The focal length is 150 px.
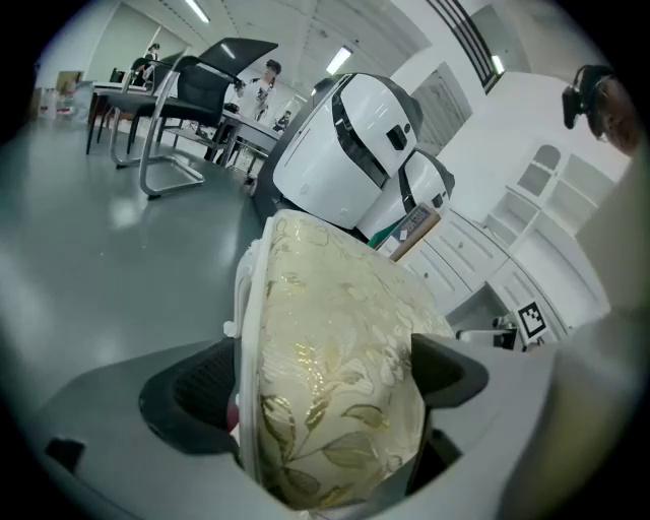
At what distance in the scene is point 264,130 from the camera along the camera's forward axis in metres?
1.100

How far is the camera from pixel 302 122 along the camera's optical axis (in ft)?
2.367

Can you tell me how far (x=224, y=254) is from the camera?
1.728 feet

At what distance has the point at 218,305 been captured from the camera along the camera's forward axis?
0.370 meters

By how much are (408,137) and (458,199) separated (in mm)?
957

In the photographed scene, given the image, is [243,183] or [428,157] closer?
[428,157]

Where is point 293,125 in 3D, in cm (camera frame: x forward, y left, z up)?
(78.8, 20.1, 88.6)

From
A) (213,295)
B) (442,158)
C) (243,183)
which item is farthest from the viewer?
(442,158)

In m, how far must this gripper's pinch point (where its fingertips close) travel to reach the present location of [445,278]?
0.762

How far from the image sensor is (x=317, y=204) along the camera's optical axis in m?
0.772

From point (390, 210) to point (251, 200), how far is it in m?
1.020

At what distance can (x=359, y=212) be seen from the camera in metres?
0.964

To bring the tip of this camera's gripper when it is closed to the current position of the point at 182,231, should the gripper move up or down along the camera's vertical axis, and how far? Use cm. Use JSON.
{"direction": "up", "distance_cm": 17.7}

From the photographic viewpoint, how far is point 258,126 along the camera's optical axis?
1069mm

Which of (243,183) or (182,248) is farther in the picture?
(243,183)

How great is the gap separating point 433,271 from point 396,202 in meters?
0.596

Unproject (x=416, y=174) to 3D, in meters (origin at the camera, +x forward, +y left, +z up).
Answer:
(0.951, -0.692, 0.659)

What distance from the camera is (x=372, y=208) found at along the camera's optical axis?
114.8 centimetres

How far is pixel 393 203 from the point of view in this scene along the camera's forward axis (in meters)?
1.035

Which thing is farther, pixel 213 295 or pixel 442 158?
pixel 442 158

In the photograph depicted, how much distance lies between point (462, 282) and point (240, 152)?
217.9cm

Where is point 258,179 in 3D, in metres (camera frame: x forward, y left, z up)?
(0.982, 0.474, 0.602)

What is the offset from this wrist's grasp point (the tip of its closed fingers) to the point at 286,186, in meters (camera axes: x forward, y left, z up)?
(0.629, 0.201, 0.449)

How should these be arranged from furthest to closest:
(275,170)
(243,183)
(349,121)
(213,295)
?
1. (243,183)
2. (275,170)
3. (349,121)
4. (213,295)

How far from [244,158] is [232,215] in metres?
1.181

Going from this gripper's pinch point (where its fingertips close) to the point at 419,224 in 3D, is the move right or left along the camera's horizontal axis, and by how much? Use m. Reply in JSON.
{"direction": "right", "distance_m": 0.545}

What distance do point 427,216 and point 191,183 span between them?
57.44 inches
